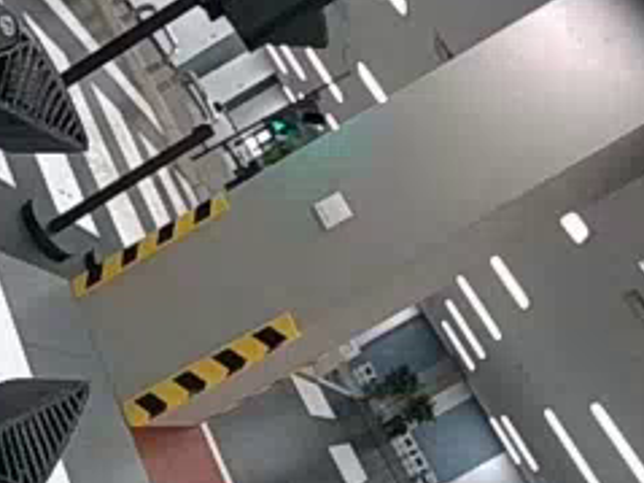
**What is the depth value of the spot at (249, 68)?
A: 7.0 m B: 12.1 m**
B

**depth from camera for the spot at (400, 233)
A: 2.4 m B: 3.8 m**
A

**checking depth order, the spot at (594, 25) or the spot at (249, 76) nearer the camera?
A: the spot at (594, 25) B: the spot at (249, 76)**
A

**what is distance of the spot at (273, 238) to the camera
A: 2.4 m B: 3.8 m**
A

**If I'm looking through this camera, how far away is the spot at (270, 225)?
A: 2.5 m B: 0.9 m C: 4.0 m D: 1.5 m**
A

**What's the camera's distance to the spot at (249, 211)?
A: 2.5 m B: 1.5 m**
A

